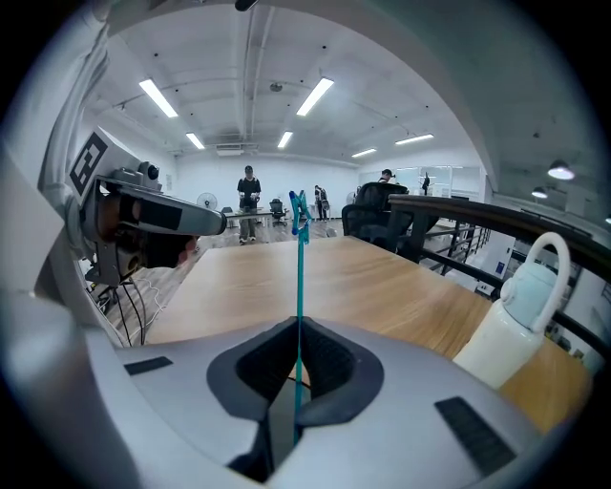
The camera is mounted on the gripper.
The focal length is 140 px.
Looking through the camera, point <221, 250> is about 25 inches away.
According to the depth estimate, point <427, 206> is 19 inches from the camera.
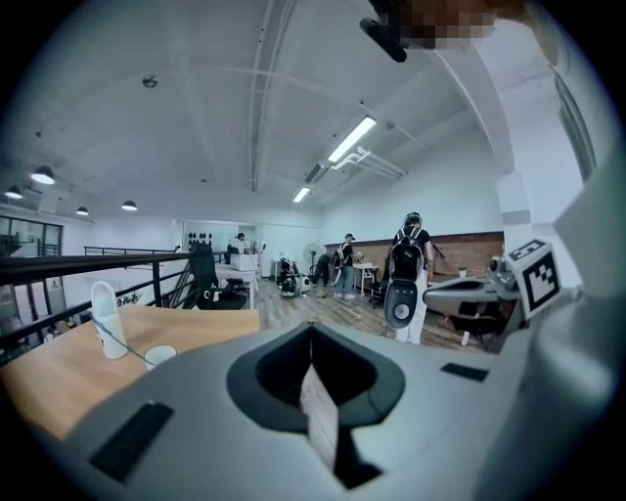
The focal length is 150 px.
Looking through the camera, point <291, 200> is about 202 inches away.
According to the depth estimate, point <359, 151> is 80 inches from the camera.
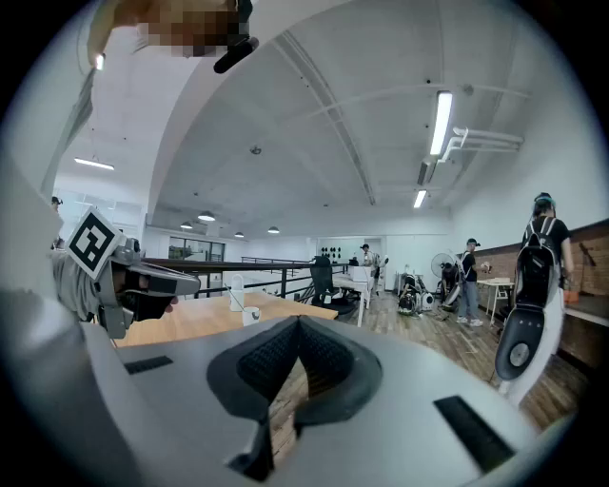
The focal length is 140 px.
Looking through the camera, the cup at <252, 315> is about 22 inches away.
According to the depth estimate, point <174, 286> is 6 inches from the camera.
